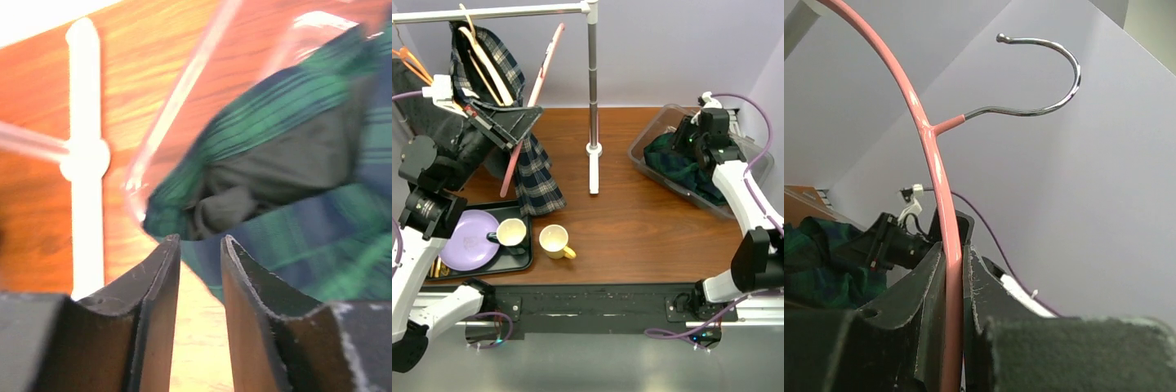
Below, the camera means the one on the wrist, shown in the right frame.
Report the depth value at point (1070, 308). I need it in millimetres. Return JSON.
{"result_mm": 775}
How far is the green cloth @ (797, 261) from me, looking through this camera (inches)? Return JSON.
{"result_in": 24.3}
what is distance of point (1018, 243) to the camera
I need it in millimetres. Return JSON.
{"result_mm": 828}
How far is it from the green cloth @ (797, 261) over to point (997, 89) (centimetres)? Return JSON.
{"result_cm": 63.9}
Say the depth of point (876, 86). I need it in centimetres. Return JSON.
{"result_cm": 81.0}
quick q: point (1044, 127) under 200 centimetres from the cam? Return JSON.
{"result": true}
